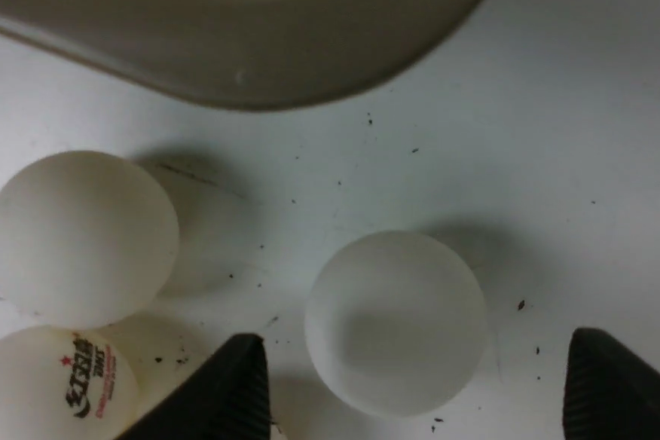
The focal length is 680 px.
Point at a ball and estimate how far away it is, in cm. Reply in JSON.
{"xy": [80, 225], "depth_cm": 14.1}
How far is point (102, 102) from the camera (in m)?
0.174
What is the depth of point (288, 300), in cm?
17.4
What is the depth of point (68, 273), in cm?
14.2
